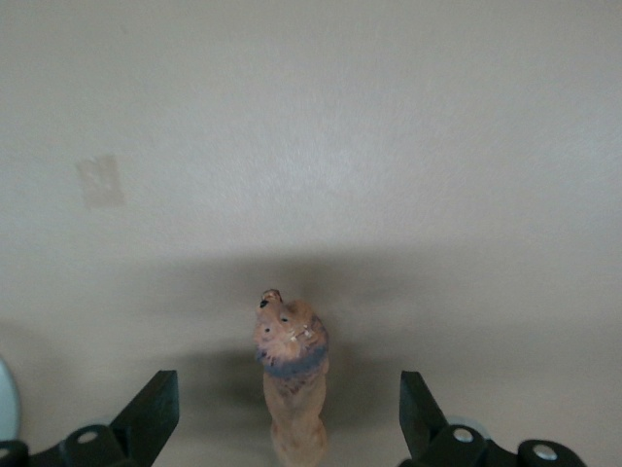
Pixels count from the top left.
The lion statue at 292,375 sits 0.5 cm from the gripper's fingertips.
